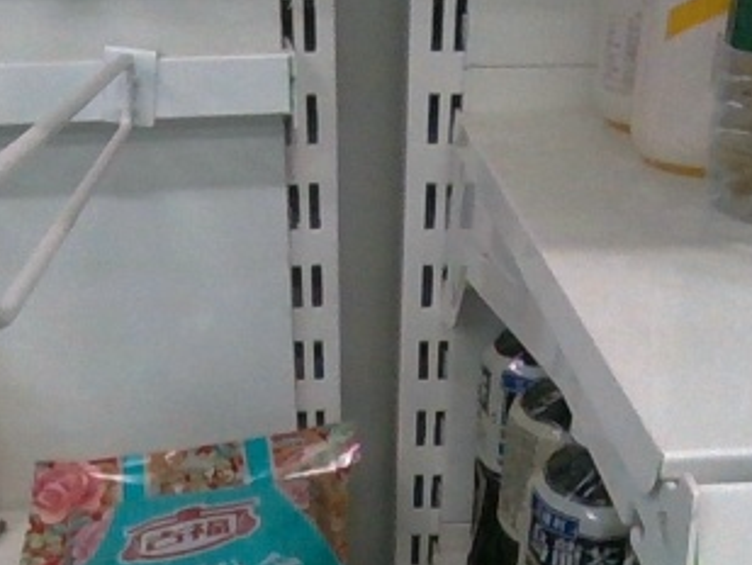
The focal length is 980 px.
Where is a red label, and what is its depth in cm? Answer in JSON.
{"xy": [198, 529], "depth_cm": 53.2}
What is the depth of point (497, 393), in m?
0.56
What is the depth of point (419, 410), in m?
0.63
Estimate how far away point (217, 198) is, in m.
0.55
